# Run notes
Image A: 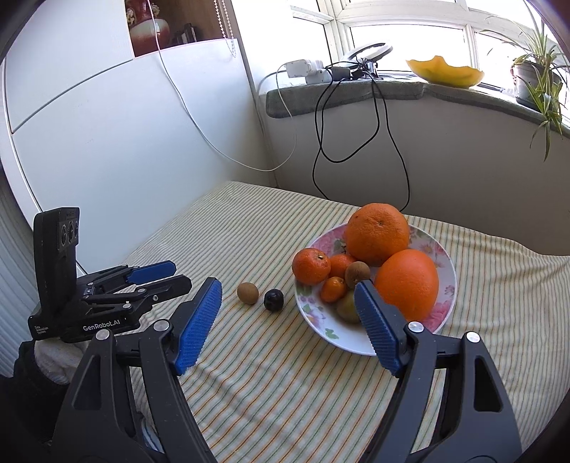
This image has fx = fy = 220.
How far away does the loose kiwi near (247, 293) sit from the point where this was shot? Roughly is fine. It's about 24 cm away.
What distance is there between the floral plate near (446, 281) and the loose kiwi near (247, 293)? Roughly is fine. It's about 22 cm.
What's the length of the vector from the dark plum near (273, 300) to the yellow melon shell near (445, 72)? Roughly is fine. I get 48 cm.
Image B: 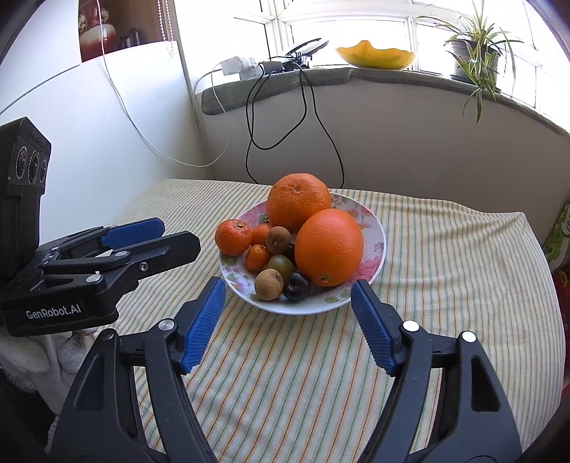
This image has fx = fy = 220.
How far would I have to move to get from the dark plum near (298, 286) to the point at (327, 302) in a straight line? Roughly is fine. Just about 3 cm.
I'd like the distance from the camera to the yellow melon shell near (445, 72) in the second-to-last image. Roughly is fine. Approximately 25 cm.
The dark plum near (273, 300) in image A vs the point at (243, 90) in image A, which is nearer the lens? Closer: the dark plum near (273, 300) in image A
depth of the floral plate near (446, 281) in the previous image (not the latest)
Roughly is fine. Somewhere near 18 cm.
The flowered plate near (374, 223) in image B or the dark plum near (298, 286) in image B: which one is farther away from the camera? The flowered plate is further.
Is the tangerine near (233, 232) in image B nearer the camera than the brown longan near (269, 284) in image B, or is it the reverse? The closer one is the brown longan.
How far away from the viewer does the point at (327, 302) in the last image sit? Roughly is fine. Maybe 17 cm.
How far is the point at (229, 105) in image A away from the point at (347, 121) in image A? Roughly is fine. It comes to 31 cm.
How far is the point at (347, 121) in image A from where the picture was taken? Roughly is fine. It's about 45 cm away.
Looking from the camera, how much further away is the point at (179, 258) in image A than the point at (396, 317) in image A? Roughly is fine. Roughly 27 cm farther from the camera.
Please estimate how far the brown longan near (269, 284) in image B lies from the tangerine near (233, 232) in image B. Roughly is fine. Estimated: 7 cm.
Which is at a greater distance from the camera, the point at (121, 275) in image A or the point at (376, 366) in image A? The farther one is the point at (121, 275) in image A.
